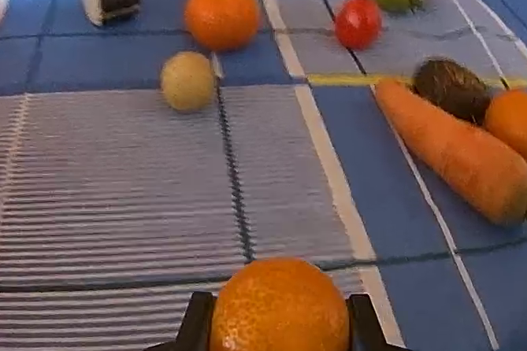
Query: Is the red tomato near (357, 21) the wrong answer to 'which is more to the left in this image, the red tomato near (357, 21) or the carrot near (457, 149)?'
Result: no
Query: Treated as a south-up map, would the small yellowish round fruit near (186, 82) lie to the north of the red tomato near (357, 21)?
Result: yes
Query: Should someone behind the camera, looking the same way, grab the blue checked cloth near (125, 182) with their left or right hand to avoid reaching across their body?
Result: left
Query: If this photo were rotated 90 degrees counterclockwise, would the blue checked cloth near (125, 182) end up nearer the bottom or top?
Result: bottom
